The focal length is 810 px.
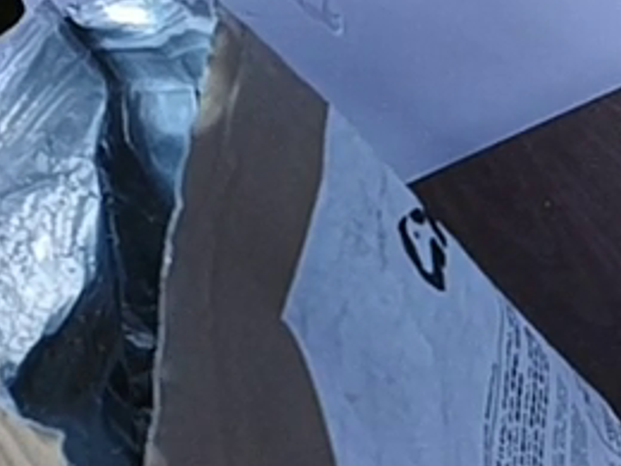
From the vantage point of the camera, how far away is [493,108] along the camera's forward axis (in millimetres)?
715

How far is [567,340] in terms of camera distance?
1.518 ft

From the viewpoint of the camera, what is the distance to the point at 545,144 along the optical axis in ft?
2.10

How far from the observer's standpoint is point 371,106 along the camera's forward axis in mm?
696

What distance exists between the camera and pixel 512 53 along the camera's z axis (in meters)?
0.69

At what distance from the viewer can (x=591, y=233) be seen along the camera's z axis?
1.737ft

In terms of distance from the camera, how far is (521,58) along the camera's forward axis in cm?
69.7

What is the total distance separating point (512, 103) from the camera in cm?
71.4

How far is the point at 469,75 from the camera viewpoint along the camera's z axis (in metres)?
0.70
